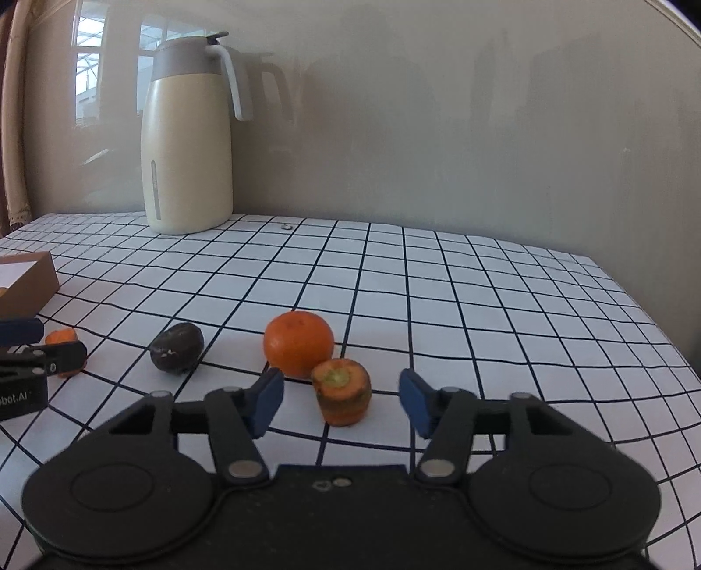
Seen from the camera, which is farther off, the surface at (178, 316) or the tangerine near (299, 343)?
The surface at (178, 316).
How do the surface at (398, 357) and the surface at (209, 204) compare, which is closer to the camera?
The surface at (398, 357).
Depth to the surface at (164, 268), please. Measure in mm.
311 millimetres.
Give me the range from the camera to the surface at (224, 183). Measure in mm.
401 millimetres.
